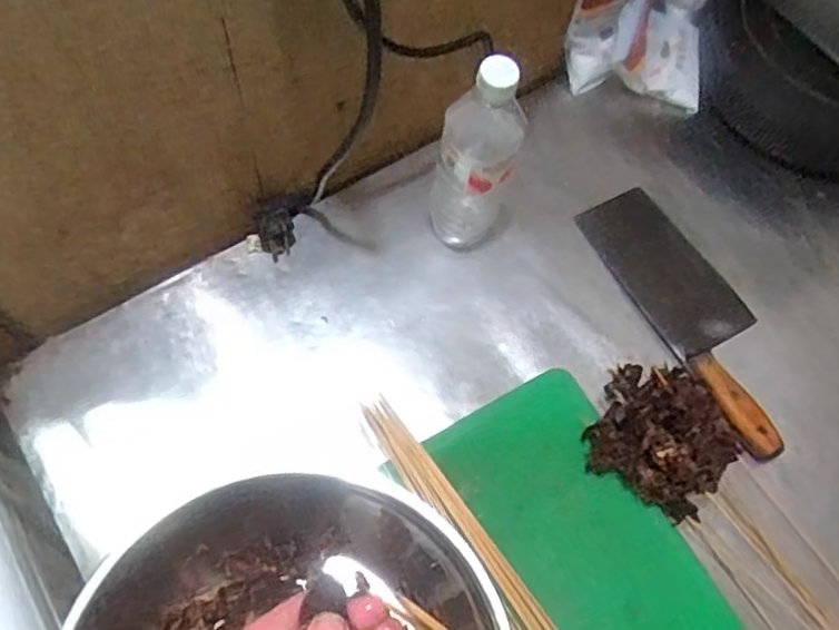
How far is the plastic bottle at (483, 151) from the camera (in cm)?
67.7
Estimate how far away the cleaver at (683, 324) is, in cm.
75.1
